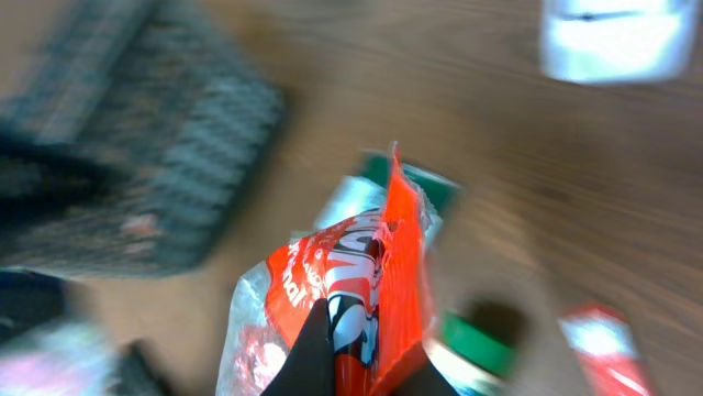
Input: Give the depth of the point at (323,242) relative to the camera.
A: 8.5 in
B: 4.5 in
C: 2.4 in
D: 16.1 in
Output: B
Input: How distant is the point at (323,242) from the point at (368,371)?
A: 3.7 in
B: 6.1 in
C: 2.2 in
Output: C
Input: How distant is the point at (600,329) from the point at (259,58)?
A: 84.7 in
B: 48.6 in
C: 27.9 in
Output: C
